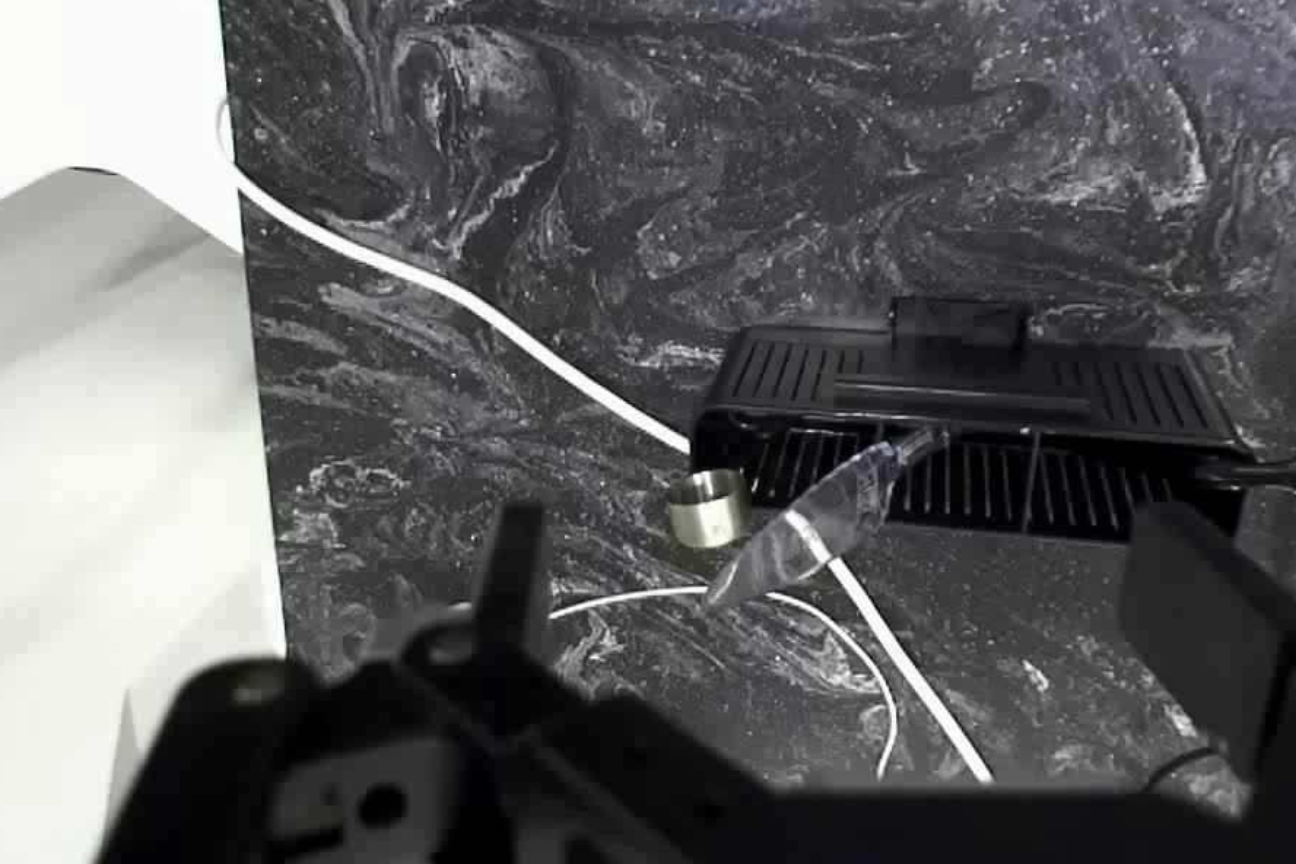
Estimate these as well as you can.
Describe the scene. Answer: A dark, veined surface holds a black slotted appliance, a small round metallic object and a clear, pointed plastic item. White cords run across the surface, and a bright pale area is on the left. Dark gripper parts show along the bottom.
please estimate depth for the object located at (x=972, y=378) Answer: 541 mm.
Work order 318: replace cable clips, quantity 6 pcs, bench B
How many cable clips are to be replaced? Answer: The work order lists 6 pcs.
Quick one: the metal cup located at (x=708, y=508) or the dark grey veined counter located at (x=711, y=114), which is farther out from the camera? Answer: The dark grey veined counter.
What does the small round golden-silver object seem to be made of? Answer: It seems to be made of metal.
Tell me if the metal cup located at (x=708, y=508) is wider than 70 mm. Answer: No.
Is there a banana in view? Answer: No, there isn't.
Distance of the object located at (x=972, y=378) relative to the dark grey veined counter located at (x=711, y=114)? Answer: 199 mm.
